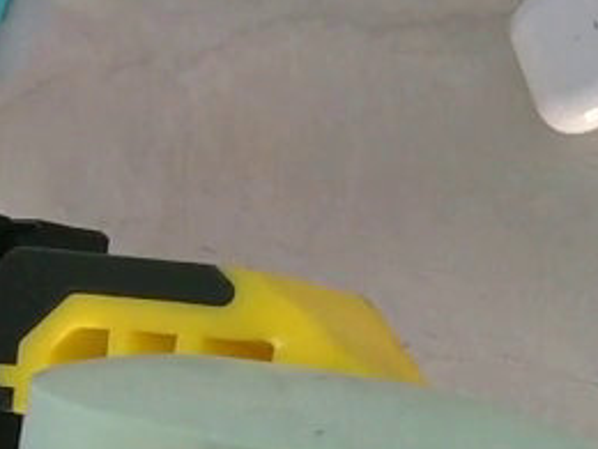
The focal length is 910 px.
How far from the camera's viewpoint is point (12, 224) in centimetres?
16.5

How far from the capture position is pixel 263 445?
76 mm

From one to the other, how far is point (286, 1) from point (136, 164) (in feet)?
0.37

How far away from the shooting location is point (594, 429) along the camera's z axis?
33.6cm

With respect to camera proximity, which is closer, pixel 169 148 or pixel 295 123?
pixel 295 123

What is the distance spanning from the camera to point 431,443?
8.1cm

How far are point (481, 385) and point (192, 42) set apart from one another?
234 mm

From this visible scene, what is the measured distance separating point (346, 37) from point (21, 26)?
238mm

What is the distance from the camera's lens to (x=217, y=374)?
0.10m

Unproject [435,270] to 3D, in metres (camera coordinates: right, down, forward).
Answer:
(0.053, 0.019, 0.380)

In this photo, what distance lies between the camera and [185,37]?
485 mm

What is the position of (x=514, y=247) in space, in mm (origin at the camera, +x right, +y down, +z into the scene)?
(80, 9, 367)

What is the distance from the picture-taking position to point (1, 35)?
0.57 m

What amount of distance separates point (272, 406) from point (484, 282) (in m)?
0.29

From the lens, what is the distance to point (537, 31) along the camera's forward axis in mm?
365

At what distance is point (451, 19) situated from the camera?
0.41 metres

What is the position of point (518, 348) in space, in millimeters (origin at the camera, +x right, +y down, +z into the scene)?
(79, 47, 356)

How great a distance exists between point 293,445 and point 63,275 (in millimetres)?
66

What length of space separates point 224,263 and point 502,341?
0.444ft
